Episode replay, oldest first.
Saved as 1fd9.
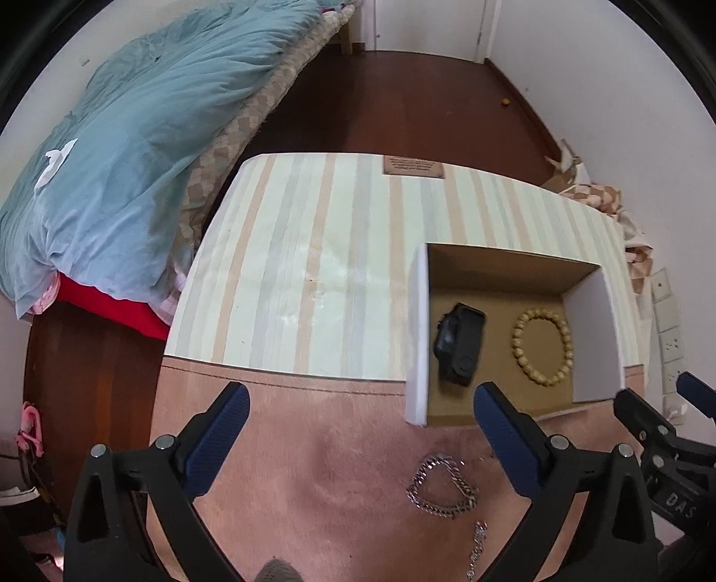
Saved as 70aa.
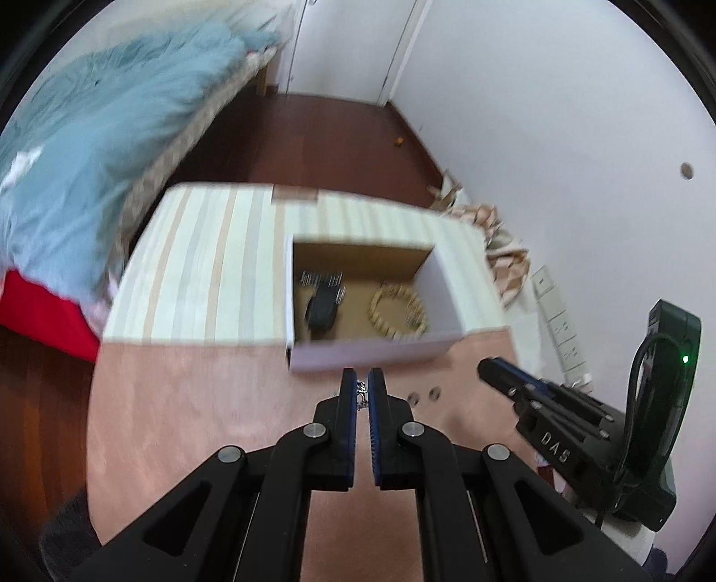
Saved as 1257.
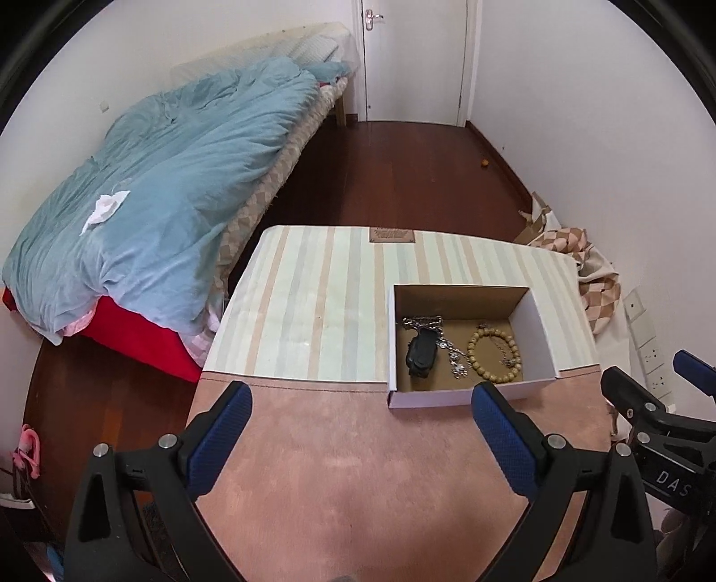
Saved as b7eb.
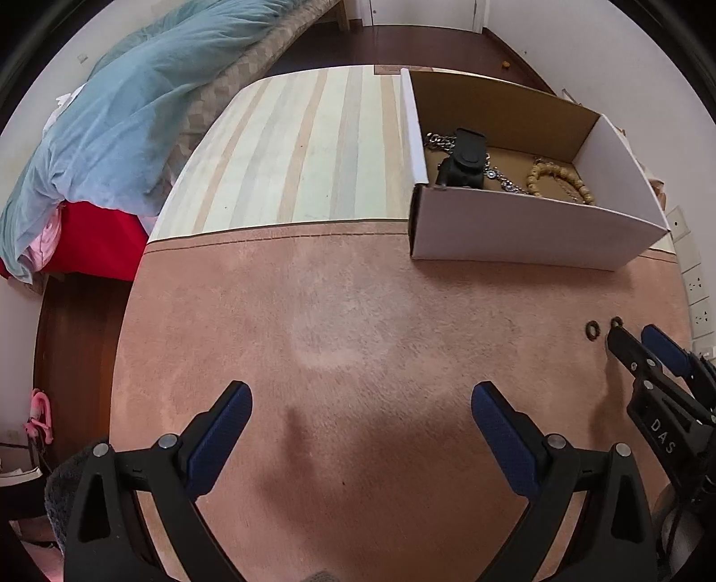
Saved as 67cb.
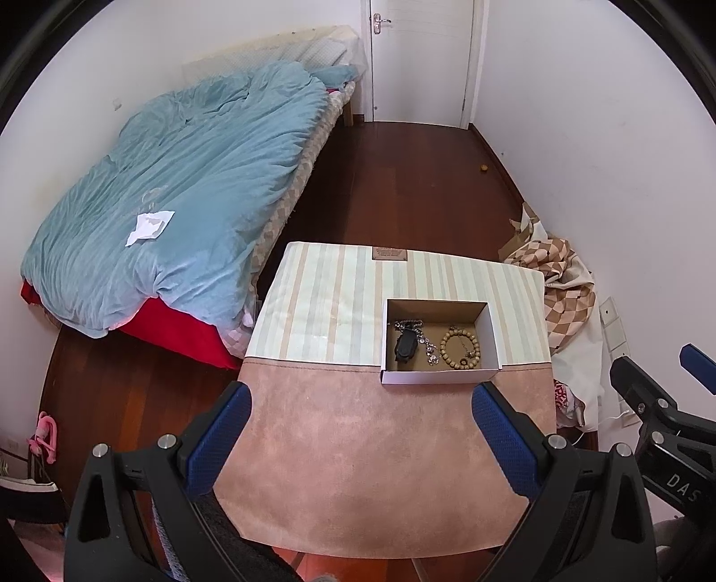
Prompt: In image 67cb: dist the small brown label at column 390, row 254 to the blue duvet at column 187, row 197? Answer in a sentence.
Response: A straight line from the small brown label at column 390, row 254 to the blue duvet at column 187, row 197 would be 46.5 centimetres long.

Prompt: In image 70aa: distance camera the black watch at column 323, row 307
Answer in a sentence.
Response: The distance between the lens and the black watch at column 323, row 307 is 26.3 centimetres.

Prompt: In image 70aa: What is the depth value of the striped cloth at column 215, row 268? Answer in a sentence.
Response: The distance from the camera to the striped cloth at column 215, row 268 is 31.1 centimetres.

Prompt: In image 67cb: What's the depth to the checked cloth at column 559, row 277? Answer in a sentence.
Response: The range from the camera to the checked cloth at column 559, row 277 is 76.2 centimetres.

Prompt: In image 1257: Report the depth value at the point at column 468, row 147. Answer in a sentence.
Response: Along the camera's viewing axis, the point at column 468, row 147 is 166.1 centimetres out.

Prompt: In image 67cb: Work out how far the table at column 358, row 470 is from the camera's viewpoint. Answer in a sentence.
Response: From where the picture was taken, the table at column 358, row 470 is about 35.5 centimetres away.

